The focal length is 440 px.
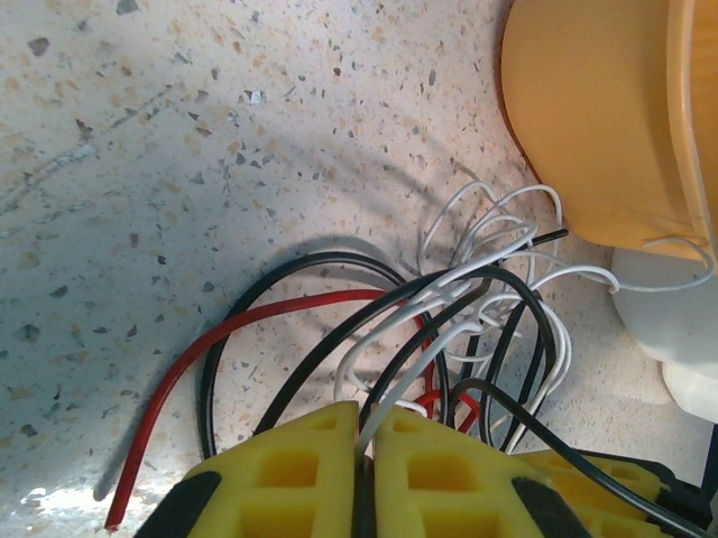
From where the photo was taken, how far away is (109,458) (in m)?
0.095

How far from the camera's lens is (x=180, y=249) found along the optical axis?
3.94 inches

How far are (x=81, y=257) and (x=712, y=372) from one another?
33.9 cm

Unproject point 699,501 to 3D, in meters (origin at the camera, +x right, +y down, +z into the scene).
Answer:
(0.126, 0.086, 0.161)

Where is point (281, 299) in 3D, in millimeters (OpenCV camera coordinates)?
(-21, 9, 119)

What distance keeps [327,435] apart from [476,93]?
0.139m

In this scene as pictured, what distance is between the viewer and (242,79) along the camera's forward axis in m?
0.105

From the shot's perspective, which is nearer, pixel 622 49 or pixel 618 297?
pixel 622 49

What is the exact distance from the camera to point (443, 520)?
5.9 centimetres

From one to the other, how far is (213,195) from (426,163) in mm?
77

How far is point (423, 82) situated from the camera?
14.6 cm

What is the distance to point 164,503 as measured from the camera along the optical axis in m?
0.058

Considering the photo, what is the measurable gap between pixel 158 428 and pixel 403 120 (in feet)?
0.369

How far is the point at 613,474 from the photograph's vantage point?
17.3cm

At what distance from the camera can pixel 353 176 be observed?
131 millimetres

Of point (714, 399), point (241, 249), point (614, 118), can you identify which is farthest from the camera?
point (714, 399)

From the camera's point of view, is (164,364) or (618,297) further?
(618,297)
